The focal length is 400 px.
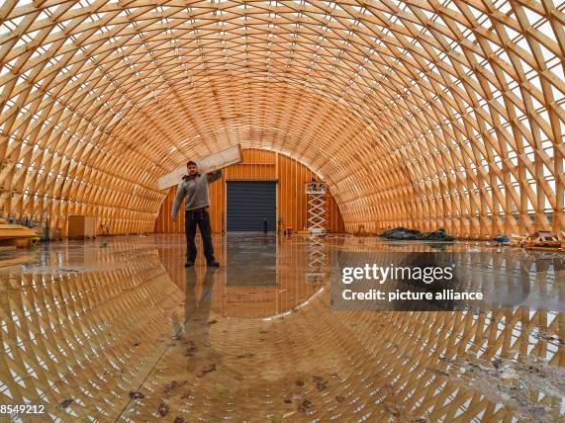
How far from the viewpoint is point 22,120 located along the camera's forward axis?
29.9 metres

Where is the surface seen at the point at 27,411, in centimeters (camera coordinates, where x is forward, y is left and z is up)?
(226, 146, -115)

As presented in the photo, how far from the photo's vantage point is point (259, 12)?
32.1 metres

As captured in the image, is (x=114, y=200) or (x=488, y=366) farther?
(x=114, y=200)

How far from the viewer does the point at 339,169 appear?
223ft

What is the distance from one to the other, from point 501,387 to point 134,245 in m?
25.0

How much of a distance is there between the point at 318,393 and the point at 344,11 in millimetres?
32978

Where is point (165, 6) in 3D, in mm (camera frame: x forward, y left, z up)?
(29781, 8798, 15463)

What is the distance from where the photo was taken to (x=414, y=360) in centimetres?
315

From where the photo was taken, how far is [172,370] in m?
2.86

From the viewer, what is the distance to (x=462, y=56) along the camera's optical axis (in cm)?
2749

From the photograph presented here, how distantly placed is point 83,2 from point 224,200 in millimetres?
50074

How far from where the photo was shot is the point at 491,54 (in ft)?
80.6

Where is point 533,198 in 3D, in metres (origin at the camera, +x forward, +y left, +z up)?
(27.52, -17.22, 0.92)

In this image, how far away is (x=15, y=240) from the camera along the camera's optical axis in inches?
780

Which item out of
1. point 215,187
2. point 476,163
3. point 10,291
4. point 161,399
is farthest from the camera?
point 215,187

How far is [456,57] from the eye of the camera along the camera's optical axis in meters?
27.2

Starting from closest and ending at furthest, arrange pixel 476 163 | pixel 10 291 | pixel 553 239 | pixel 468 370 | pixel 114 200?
pixel 468 370
pixel 10 291
pixel 553 239
pixel 476 163
pixel 114 200

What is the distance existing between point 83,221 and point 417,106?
32611mm

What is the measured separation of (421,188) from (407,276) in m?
40.9

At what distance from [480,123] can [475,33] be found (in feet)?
29.6

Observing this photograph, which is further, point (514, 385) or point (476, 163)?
point (476, 163)

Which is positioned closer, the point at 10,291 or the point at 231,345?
the point at 231,345
